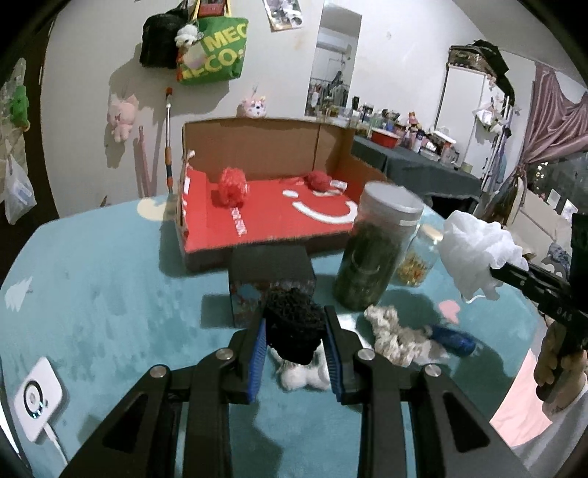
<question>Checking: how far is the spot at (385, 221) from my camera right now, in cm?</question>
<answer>16.8 centimeters</answer>
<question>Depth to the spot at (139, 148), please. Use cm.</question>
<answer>95.3 centimeters</answer>
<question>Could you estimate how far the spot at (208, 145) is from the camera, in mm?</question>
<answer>376 millimeters</answer>
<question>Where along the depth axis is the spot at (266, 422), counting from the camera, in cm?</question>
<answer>13.6 centimeters</answer>
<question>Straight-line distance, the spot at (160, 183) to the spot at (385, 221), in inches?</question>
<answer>54.5 inches</answer>
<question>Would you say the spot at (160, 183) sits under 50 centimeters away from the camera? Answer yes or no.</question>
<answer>no</answer>
